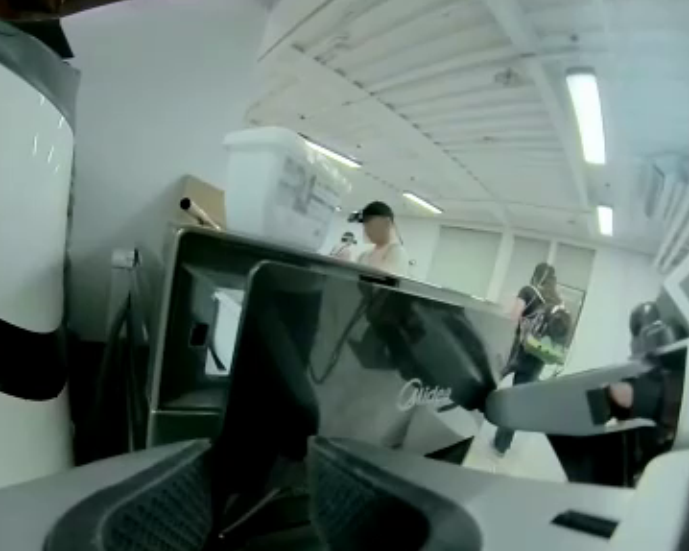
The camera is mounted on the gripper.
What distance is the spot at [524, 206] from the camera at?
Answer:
approx. 4.57 metres
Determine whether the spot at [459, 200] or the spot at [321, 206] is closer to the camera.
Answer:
the spot at [321, 206]
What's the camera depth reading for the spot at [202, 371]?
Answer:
approx. 0.20 metres
